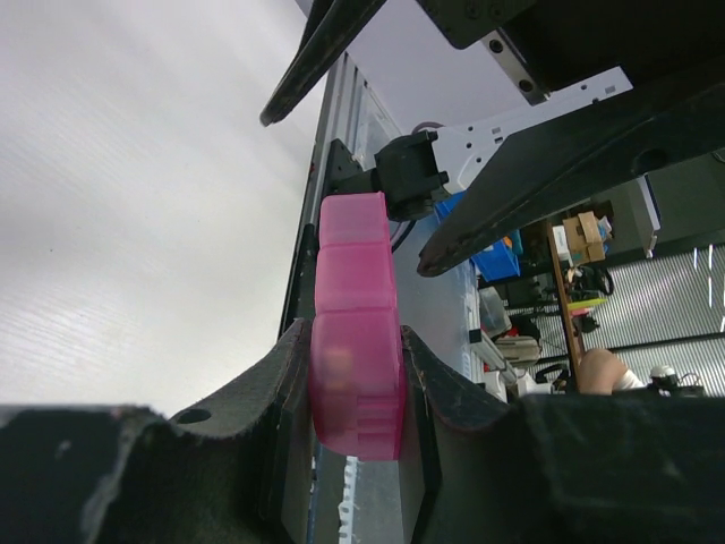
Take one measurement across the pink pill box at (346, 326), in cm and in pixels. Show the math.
Real span: about 2.2 cm
Opposite edges: (313, 326), (399, 326)
Span in the image = 399 - 313 = 86 px
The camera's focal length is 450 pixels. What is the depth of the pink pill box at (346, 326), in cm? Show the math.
Distance = focal length * real span / span in the image = 450 * 2.2 / 86 = 11.5 cm
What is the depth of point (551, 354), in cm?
406.7
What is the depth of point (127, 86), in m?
0.337
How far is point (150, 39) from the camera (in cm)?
36.8
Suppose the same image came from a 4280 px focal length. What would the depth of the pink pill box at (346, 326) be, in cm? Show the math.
Distance = focal length * real span / span in the image = 4280 * 2.2 / 86 = 109.5 cm
